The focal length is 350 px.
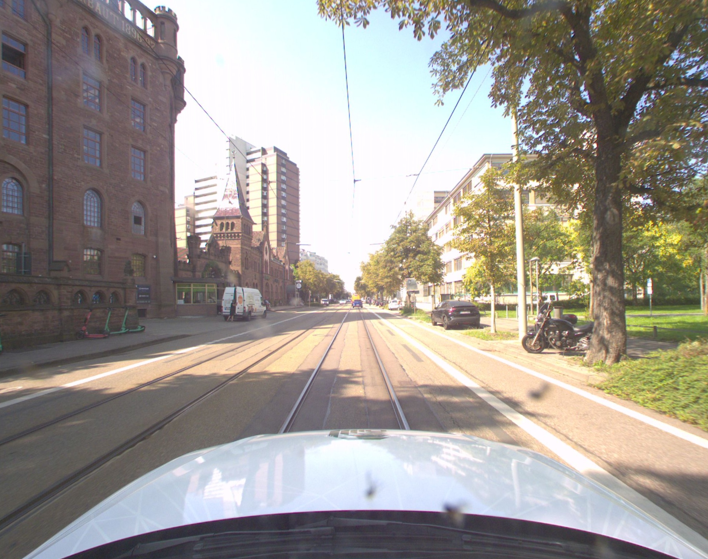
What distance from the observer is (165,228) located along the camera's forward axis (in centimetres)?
2699

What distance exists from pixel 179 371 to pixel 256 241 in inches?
1945

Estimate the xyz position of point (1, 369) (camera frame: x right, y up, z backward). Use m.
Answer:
(-8.06, -2.03, -7.95)

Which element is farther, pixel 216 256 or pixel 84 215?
pixel 216 256

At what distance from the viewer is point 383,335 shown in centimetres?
1533

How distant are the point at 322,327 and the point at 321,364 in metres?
11.3

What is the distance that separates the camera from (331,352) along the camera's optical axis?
10.5 metres

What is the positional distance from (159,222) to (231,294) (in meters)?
7.49

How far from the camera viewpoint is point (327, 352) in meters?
10.4

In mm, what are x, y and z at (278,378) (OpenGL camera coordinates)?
(-1506, -1937, -6892)

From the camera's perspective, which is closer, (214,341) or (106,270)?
(214,341)

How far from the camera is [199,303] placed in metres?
28.9

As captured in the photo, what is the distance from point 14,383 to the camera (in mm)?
7042

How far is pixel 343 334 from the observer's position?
16.0 meters

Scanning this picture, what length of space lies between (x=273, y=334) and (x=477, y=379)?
11.4 m

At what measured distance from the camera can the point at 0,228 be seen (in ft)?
61.1

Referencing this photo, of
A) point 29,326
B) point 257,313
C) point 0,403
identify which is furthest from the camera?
point 257,313

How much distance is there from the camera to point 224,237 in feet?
150

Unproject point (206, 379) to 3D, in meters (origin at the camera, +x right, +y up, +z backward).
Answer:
(-2.91, -1.96, -6.87)

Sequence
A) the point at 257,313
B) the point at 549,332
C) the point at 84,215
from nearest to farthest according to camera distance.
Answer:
the point at 549,332 < the point at 84,215 < the point at 257,313

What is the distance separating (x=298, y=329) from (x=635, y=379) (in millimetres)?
15167

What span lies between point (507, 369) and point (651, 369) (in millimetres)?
2656

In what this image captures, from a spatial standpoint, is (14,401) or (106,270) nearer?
(14,401)
